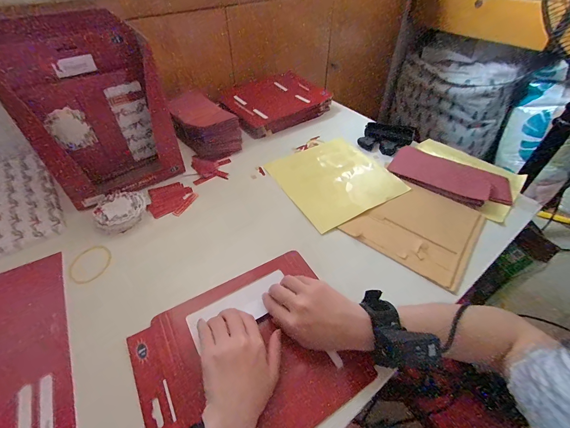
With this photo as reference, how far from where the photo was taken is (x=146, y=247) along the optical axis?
44.7 cm

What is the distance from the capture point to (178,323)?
1.205ft

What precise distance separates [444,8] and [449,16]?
3.8 centimetres

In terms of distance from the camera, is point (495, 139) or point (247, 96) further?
point (495, 139)

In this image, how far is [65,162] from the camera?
447mm

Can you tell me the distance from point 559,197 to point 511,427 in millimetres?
1330

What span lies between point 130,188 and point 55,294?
21.0cm

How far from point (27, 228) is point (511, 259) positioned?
990mm

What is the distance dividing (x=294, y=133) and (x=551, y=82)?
1.099 m

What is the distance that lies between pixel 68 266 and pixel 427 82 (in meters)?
1.470

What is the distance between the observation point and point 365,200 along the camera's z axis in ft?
1.720

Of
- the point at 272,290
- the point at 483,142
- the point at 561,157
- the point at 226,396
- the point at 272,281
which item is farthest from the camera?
the point at 483,142

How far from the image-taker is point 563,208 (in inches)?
48.26

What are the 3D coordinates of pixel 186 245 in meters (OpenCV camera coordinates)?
(-0.165, 0.052, 0.462)

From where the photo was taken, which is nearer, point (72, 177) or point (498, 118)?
point (72, 177)

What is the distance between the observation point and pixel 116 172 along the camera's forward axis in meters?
0.504

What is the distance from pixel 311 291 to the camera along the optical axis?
335mm

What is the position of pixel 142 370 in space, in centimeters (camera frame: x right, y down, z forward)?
(-16.6, 18.2, 32.1)

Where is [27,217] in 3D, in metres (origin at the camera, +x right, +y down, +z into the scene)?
(-0.436, 0.007, 0.467)

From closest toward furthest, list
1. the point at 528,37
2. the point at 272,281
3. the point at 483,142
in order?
the point at 272,281, the point at 528,37, the point at 483,142

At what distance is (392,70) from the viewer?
1.337 metres

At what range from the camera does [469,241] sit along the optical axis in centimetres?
45.6
